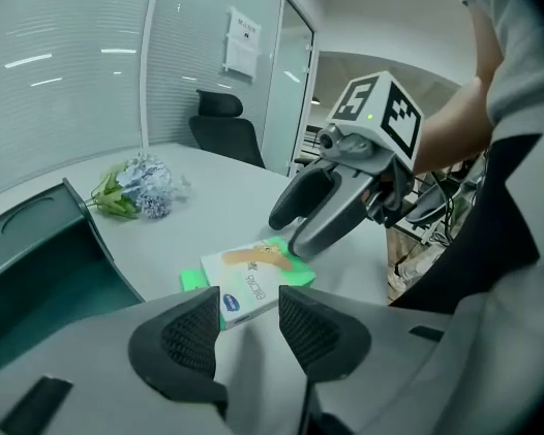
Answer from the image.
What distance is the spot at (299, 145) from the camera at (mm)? Approximately 2298mm.
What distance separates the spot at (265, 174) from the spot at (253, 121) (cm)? Approximately 108.7cm.
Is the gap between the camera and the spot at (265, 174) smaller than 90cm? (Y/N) Y.
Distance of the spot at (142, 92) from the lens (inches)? Approximately 18.3in.
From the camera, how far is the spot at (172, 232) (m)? Approximately 0.193m.
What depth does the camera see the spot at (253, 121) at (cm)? Approximately 127.7cm.
